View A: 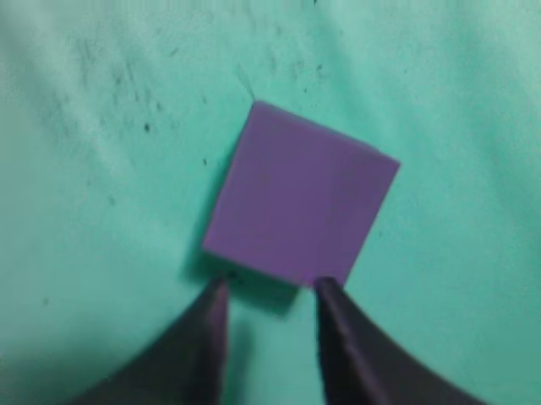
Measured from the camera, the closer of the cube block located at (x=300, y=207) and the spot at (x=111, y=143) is the cube block located at (x=300, y=207).
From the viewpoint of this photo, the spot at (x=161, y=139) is 20 centimeters away.
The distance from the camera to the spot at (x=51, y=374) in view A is 23 centimeters.
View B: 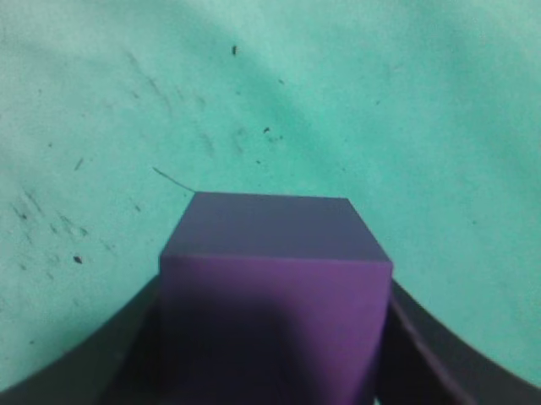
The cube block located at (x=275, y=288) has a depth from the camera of 9 centimeters.
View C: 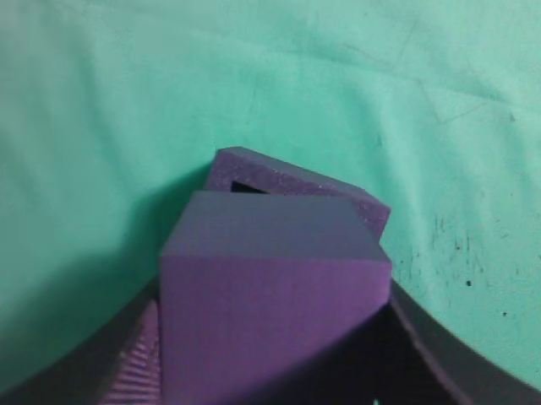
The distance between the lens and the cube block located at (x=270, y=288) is 10 centimeters.
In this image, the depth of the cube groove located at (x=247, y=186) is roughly 19 centimeters.
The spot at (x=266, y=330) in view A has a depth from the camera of 22 centimeters.
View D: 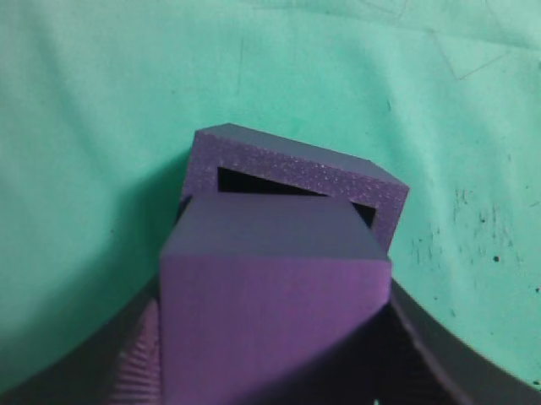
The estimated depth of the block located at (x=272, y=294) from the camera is 10 centimeters.
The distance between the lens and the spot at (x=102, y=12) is 22 centimeters.
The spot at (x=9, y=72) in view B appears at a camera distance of 15 centimeters.
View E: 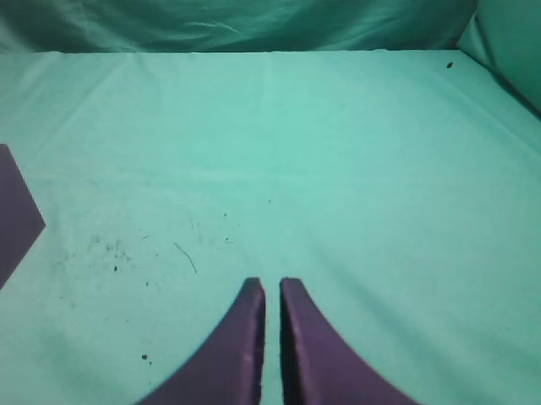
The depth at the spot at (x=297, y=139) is 45 centimeters.
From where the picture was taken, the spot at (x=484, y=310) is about 27 centimeters away.
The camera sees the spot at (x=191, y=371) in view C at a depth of 11 centimeters.
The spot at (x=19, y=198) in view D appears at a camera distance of 24 centimeters.
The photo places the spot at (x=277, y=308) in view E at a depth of 27 centimeters.
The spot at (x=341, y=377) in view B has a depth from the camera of 10 centimeters.
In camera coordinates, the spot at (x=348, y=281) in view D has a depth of 10 centimeters.
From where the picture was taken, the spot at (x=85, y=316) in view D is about 26 centimeters away.
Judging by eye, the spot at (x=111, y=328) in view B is 9 centimeters from the camera.
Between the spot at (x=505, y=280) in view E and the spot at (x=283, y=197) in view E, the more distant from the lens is the spot at (x=283, y=197) in view E.
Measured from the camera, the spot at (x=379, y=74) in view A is 20 centimeters away.
